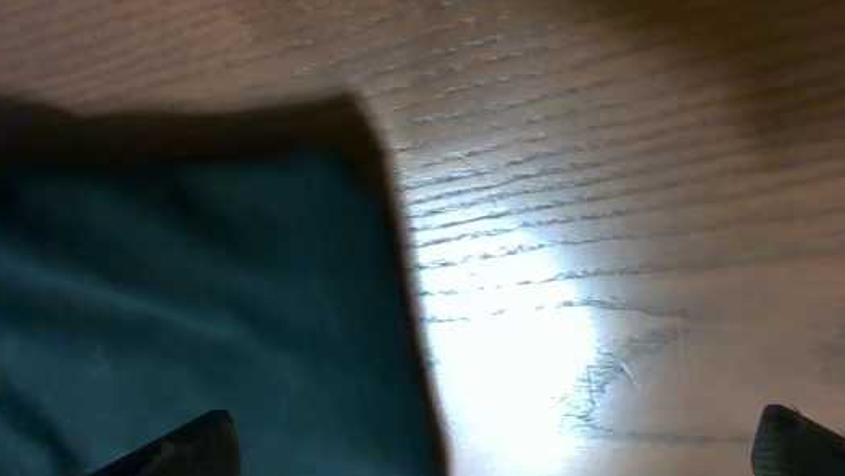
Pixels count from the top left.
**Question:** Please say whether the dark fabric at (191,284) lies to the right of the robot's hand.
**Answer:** No.

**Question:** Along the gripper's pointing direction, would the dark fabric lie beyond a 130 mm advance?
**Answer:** No.

